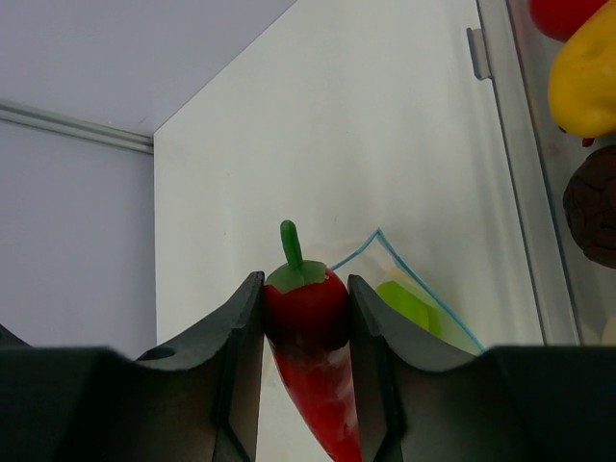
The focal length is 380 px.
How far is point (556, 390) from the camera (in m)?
0.031
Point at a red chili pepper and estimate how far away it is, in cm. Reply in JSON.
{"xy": [306, 313], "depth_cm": 12.6}
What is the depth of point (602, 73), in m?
0.184
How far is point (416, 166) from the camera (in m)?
0.356
